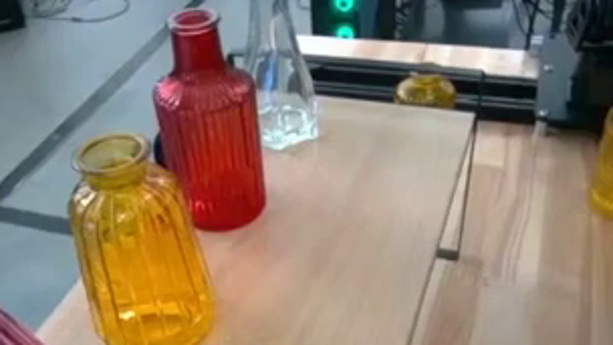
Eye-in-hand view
In which horizontal direction must the amber-yellow vase located at column 146, row 279 be translated to be centred in the frame? Right.
Which direction on screen, down or up, brings the red vase located at column 204, row 97 to the amber-yellow vase located at column 146, row 279? Down.
Holding the camera still, in which sideways direction must the red vase located at column 204, row 97 be moved to be centred in the image? Right.
